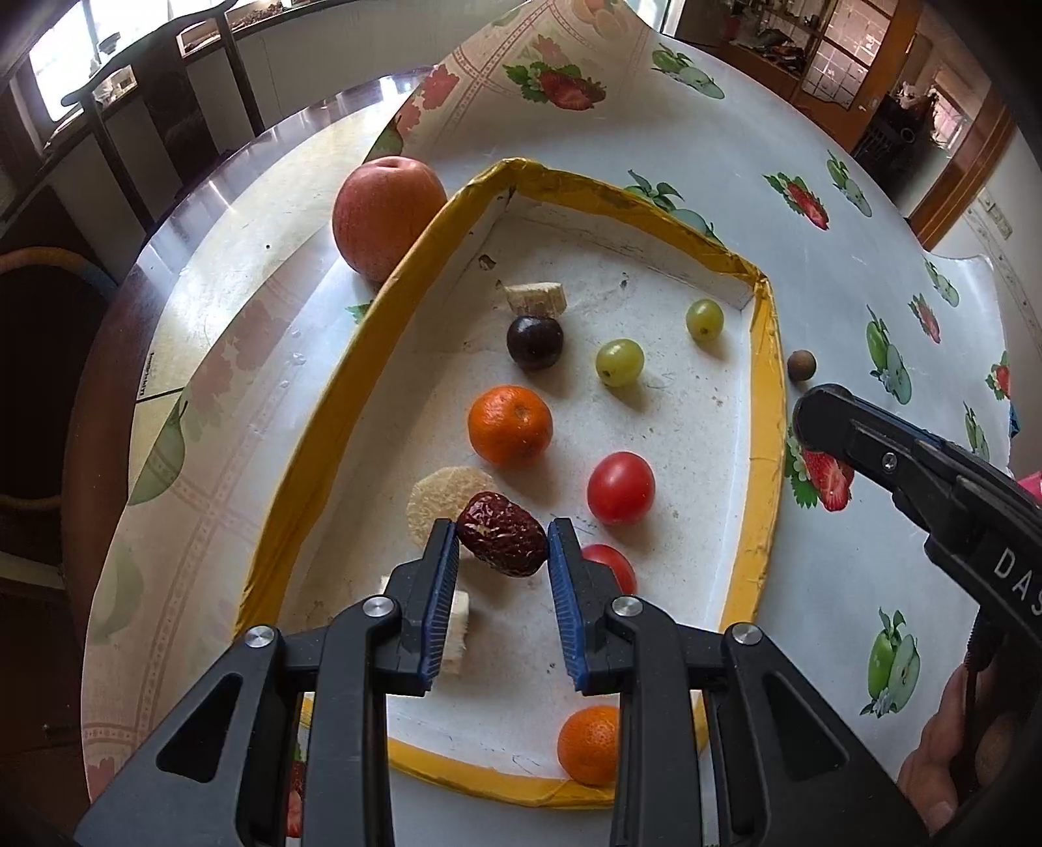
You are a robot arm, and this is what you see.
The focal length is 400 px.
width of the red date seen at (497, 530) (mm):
20
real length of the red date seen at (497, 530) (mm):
29
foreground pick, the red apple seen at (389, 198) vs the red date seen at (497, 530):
red date
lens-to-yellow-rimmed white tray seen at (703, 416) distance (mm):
202
